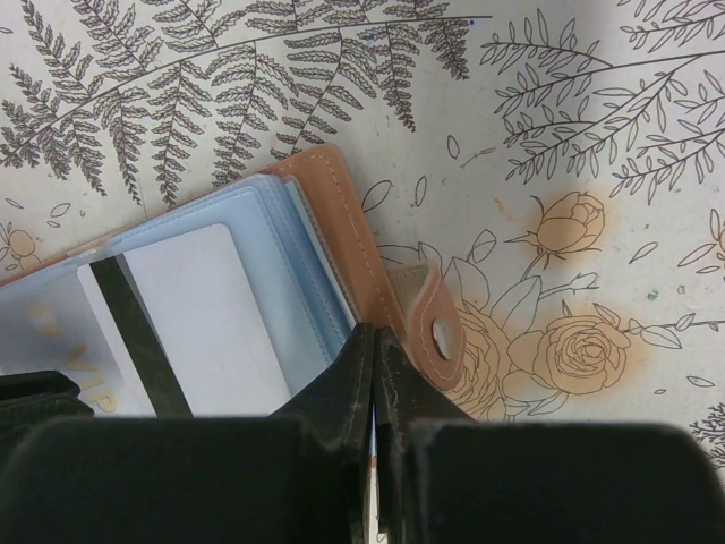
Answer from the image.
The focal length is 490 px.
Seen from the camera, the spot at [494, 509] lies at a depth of 2.9 centimeters.
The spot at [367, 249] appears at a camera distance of 14.4 centimeters.
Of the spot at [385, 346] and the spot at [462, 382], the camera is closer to the spot at [385, 346].
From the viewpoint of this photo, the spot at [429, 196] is 14.2 centimeters away.
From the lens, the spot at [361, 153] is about 14.3 centimeters away.
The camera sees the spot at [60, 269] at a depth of 16.2 centimeters.
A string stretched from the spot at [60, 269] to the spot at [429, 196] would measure 12.2 centimeters.
